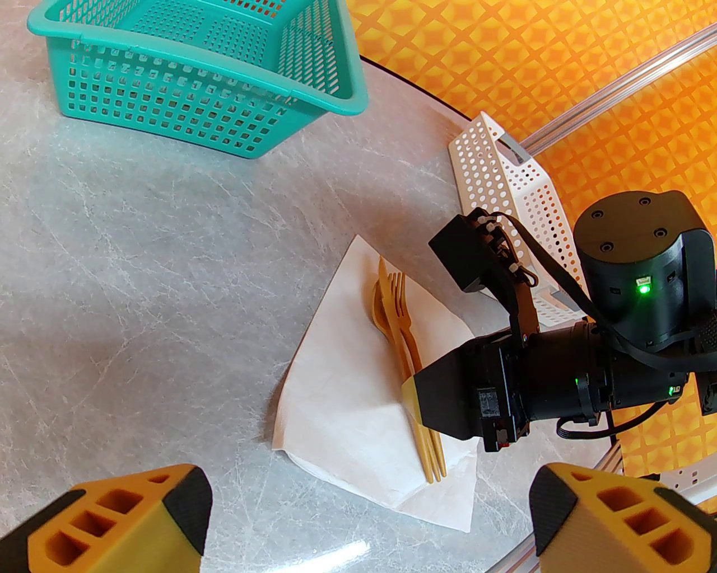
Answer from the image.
**What's the difference between how far the spot at (391, 372) is and how far the spot at (524, 316) is from the camera?**
7.9 centimeters.

**How far from the camera would you say the spot at (138, 360) is?**
18.5 centimeters, roughly.

**depth from camera for the spot at (399, 99)**
Close to 52.1 centimeters.

**Along the viewing direction, how far away is the spot at (177, 348)?**
It's roughly 20.3 centimeters from the lens.

**Can you estimate how far the spot at (391, 372) is from the spot at (524, 316)?**
It comes to 12.0 centimeters.

**What distance separates the spot at (177, 348) from the spot at (138, 360)?**
It's about 2.7 centimeters.

